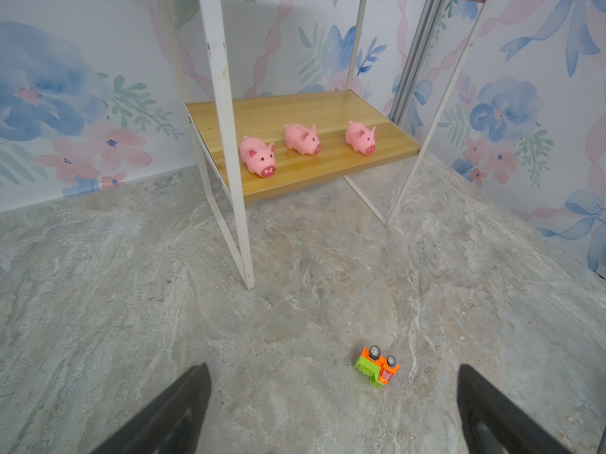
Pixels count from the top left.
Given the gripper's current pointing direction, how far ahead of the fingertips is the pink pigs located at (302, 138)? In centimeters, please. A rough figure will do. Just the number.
26

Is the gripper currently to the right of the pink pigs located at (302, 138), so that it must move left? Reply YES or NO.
YES

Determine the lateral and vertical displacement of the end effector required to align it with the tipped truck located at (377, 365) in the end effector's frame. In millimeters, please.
right 60, down 188

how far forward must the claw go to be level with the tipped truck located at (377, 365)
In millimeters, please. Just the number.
148

